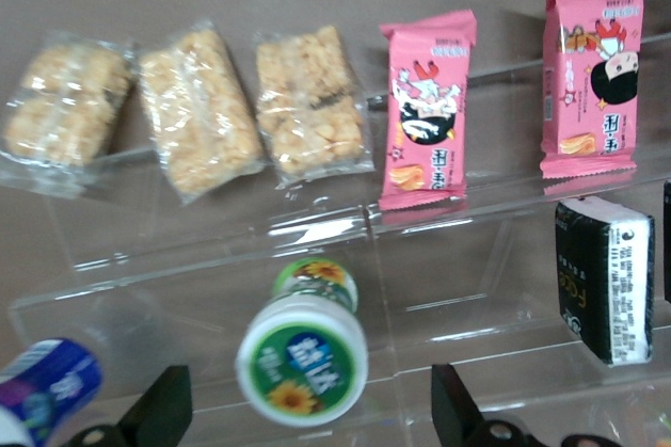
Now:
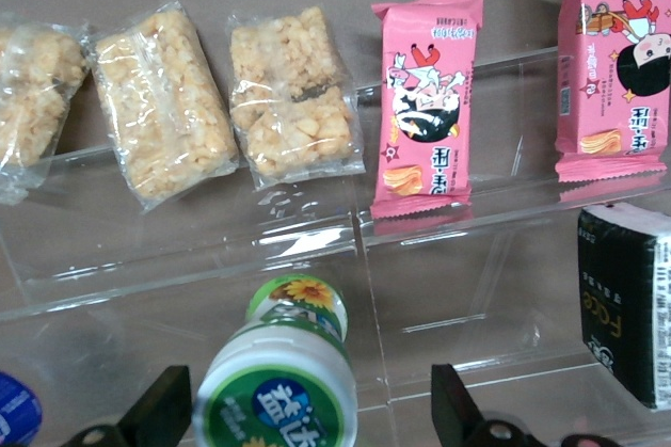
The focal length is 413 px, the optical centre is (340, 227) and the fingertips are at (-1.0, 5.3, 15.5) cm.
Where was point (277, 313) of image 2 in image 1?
[301, 286]
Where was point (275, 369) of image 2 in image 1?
[302, 326]
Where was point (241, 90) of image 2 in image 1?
[266, 98]
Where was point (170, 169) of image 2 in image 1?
[206, 168]
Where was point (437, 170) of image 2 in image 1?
[436, 168]
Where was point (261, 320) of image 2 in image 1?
[289, 291]
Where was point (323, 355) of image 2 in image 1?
[340, 316]
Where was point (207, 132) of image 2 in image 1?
[238, 136]
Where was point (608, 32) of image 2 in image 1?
[583, 50]
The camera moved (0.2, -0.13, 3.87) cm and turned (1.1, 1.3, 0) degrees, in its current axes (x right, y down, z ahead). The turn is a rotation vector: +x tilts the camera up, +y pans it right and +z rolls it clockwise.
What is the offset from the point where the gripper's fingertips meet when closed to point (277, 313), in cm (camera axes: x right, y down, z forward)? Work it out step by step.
Match in image 1: (301, 286)
Lens distortion: small
Corrected for the turn = (301, 286) rotated by (-1.1, -1.3, 0) degrees = (291, 294)
Shift in y = 294 - 313 = -19 px
Pixels from centre = 294 - 227 = 67 px
Depth = (focal length · move down - pixels from centre · move ahead) / shift = (413 · (-0.13) - 67 · 3.87) / (-19) = (-53.69 - 259.29) / (-19) = -312.98 / (-19) = 16.5 cm
Right of the camera = (x - centre x) · depth / focal length = (277 - 340) · 16.5 / 413 = -2.5 cm
Down from the camera = (y - centre y) · depth / focal length = (313 - 227) · 16.5 / 413 = 3.4 cm
From the fingertips = (right, down, depth) - fingertips = (-2.5, 3.4, 16.5) - (-1.0, 5.3, 15.5) = (-1.5, -1.9, 1.0) cm
Would closing now pinch that exact spot? maybe
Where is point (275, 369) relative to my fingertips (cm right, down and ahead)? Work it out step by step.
Match in image 1: (302, 326)
Lens distortion: small
Corrected for the turn = (302, 326) rotated by (-1.1, -1.3, 0) degrees = (292, 335)
Shift in y = 335 - 369 = -34 px
Pixels from centre = 335 - 227 = 108 px
Depth = (focal length · move down - pixels from centre · move ahead) / shift = (413 · (-0.13) - 108 · 3.87) / (-34) = (-53.69 - 417.96) / (-34) = -471.65 / (-34) = 13.9 cm
Right of the camera = (x - centre x) · depth / focal length = (275 - 340) · 13.9 / 413 = -2.2 cm
Down from the camera = (y - centre y) · depth / focal length = (369 - 227) · 13.9 / 413 = 4.8 cm
From the fingertips = (right, down, depth) - fingertips = (-2.2, 4.8, 13.9) - (-1.0, 5.3, 15.5) = (-1.2, -0.5, -1.6) cm
Would closing now pinch that exact spot? yes
